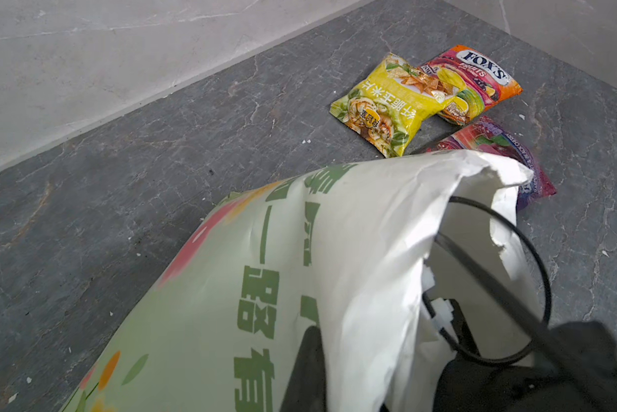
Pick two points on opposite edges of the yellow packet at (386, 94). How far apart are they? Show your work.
Actual size: about 10.0 cm
Opposite edges: (367, 77), (420, 124)
Apparent size = sqrt((420 - 367)^2 + (124 - 77)^2) = 71 px
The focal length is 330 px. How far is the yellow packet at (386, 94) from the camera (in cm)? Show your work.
Depth = focal length * actual size / apparent size = 330 * 10.0 / 71 = 46.5 cm
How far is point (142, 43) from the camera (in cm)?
48.9
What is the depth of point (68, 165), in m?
0.436
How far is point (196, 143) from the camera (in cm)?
46.4
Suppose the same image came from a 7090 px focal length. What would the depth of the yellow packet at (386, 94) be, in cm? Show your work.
Depth = focal length * actual size / apparent size = 7090 * 10.0 / 71 = 998.6 cm
